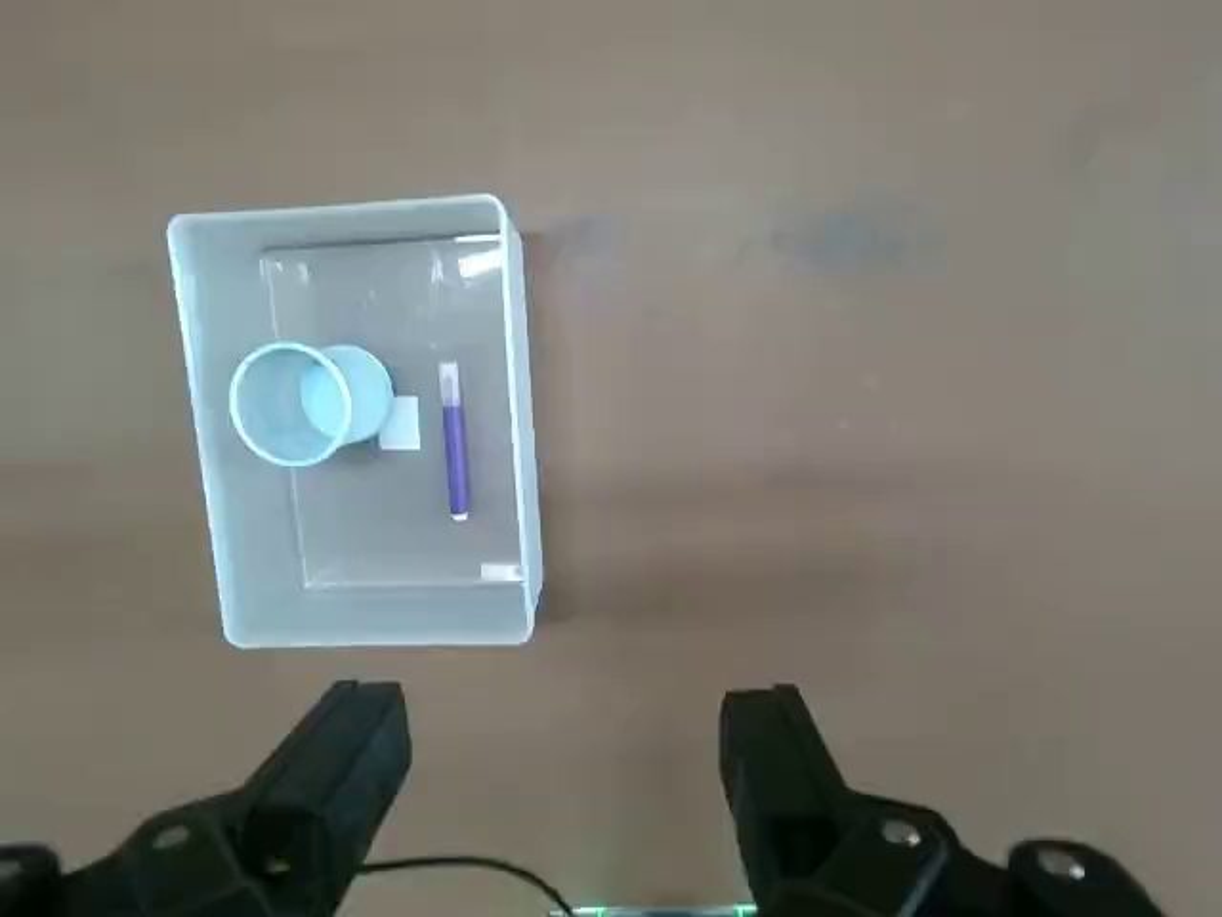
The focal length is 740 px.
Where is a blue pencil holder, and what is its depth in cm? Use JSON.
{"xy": [291, 404], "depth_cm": 58.3}
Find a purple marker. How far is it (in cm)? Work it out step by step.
Location: (457, 440)
Edges: (449, 364), (461, 520)
Apparent size = √((461 − 449)² + (520 − 364)²) = 156 px
Physical size ≈ 13.2 cm
Depth = focal length × physical size ÷ apparent size = 740 × 13.2 ÷ 156 = 62.6 cm
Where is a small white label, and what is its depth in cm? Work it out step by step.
Location: (400, 425)
Edges: (399, 398), (399, 449)
Apparent size = 449 − 398 = 51 px
Physical size ≈ 4.4 cm
Depth = focal length × physical size ÷ apparent size = 740 × 4.4 ÷ 51 = 63.8 cm
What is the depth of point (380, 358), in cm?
61.9
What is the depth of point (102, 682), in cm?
69.2
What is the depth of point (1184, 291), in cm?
56.8
